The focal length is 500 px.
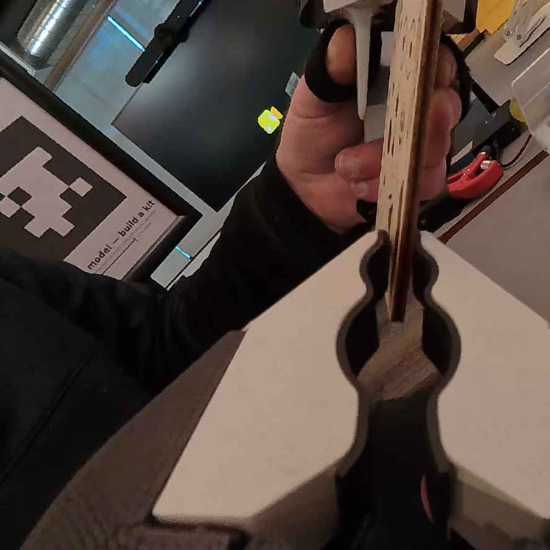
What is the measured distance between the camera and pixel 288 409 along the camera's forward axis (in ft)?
0.26

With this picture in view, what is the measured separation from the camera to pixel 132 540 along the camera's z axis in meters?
0.07

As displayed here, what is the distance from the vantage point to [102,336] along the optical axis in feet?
1.44

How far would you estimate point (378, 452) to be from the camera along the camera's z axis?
1.310 feet

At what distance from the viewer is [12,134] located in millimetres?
745

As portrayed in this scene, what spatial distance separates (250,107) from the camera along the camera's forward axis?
150.85 inches

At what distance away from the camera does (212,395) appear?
86 millimetres

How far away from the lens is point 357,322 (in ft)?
0.32

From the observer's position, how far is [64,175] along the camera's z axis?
0.76 m
